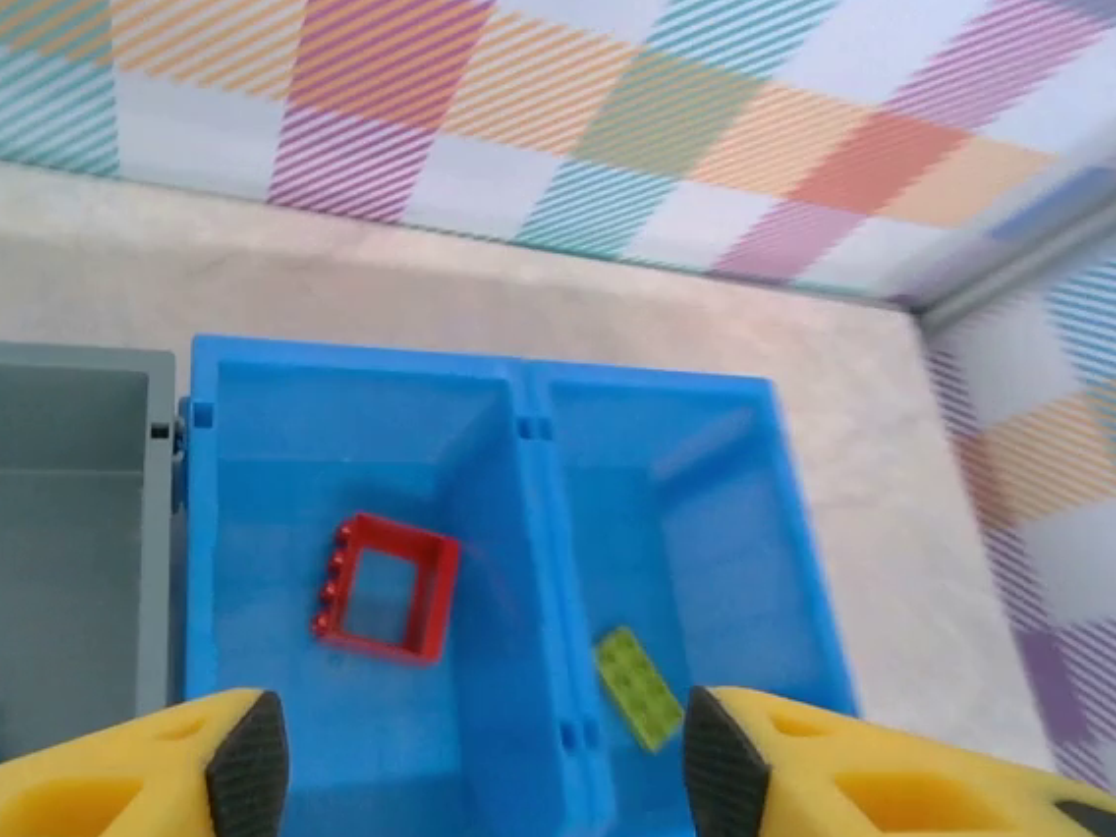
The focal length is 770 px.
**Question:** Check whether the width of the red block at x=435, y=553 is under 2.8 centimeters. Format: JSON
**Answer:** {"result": false}

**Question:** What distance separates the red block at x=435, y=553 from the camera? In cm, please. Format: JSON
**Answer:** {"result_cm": 41.0}

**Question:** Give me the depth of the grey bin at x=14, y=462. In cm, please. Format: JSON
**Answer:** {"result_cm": 36.4}

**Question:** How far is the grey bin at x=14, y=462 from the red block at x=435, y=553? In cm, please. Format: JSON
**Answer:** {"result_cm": 20.9}

